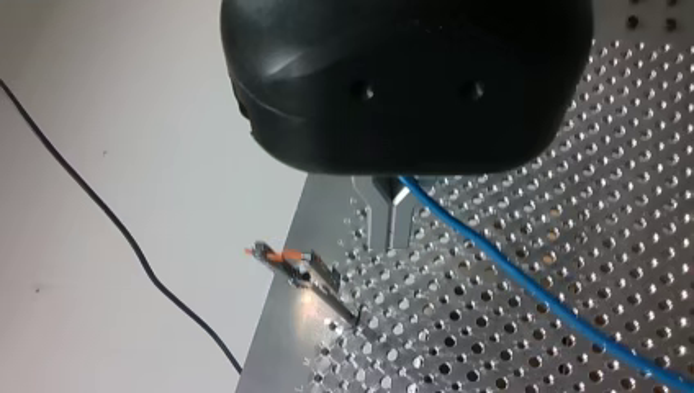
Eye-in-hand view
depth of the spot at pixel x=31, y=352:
111.5 cm
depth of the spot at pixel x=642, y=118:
41.1 cm
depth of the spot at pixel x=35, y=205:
126.4 cm
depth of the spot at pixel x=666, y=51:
43.0 cm
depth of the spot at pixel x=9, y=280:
120.1 cm
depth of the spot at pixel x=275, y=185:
116.2 cm
